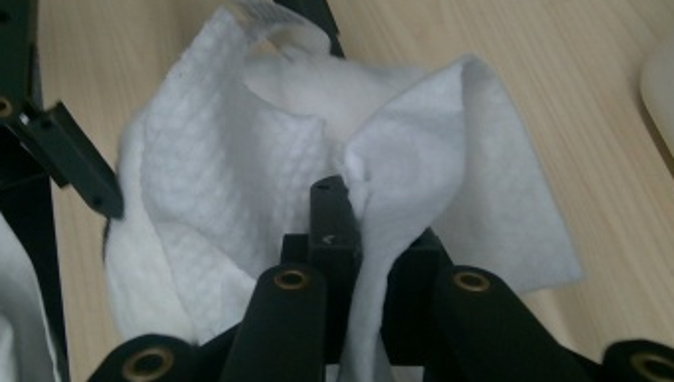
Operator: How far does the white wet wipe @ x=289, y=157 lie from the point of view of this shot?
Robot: ~0.111 m
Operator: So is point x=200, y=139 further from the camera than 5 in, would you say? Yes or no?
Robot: No
